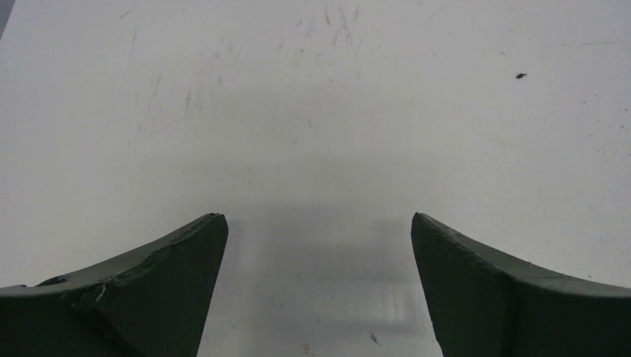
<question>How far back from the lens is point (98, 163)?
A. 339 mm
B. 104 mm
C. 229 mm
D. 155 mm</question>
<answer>C.</answer>
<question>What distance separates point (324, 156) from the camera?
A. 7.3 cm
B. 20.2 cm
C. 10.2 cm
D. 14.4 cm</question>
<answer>B.</answer>
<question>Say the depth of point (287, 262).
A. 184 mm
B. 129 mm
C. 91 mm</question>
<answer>A.</answer>
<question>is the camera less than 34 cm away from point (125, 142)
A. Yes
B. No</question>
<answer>A.</answer>
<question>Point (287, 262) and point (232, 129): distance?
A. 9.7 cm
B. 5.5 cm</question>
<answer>A.</answer>
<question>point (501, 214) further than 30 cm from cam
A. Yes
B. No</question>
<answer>B.</answer>
